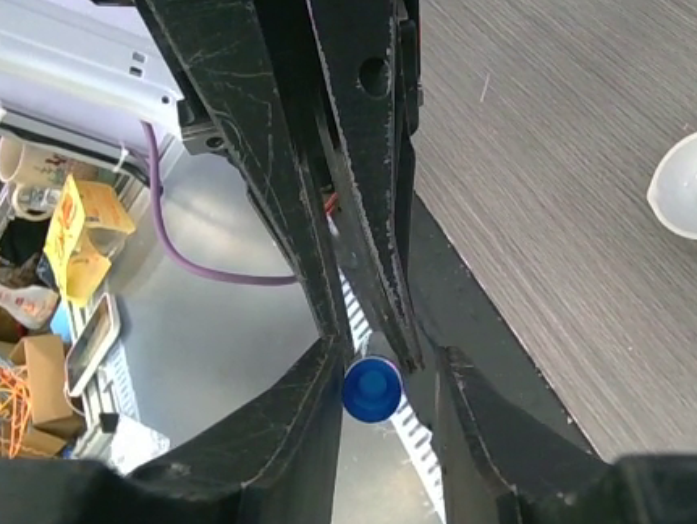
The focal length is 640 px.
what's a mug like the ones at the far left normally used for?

It's normally used for drinking hot drinks such as coffee or tea.

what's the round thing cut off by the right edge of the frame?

A white bowl or cup

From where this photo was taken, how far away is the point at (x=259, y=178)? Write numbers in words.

Sixteen centimetres

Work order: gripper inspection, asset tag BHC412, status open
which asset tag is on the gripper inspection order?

BHC412

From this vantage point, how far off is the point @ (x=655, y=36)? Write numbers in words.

Forty-one centimetres

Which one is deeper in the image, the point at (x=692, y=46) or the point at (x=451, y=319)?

The point at (x=451, y=319)

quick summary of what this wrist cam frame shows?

Black gripper fingers are around a small blue round-topped object, with a grey wood-grain surface and a white bowl-like item on the right and a clutter of mugs, cardboard and orange cord on the left.

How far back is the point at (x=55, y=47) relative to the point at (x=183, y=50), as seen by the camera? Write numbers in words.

Thirty centimetres

